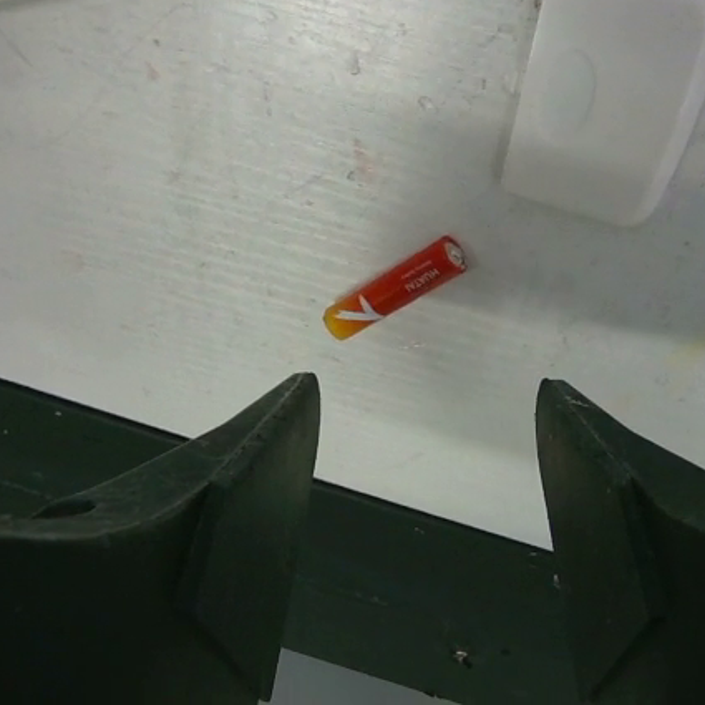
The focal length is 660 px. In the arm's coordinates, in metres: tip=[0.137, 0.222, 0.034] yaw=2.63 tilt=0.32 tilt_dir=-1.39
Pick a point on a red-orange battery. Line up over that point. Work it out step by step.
Red-orange battery: pixel (438, 264)
Going straight down, the gripper lands at: (452, 303)
Offset right in the image ≈ -0.003 m
Offset up in the image ≈ 0.014 m
Image right, in the arm's axes = (cos(yaw), sin(yaw)) = (cos(2.63), sin(2.63)) = (-0.872, 0.490)
Image up, in the arm's axes = (-sin(yaw), cos(yaw)) = (-0.490, -0.872)
Move = offset right × image right + offset up × image up = -0.003 × (-0.872, 0.490) + 0.014 × (-0.490, -0.872) = (-0.004, -0.014) m
New position = tip + move = (0.137, 0.222) + (-0.004, -0.014) = (0.133, 0.208) m
Length of the move = √((-0.004)² + (-0.014)²) = 0.015 m
Lined up already (within 0.02 m)? 0.015 < 0.02, so yes
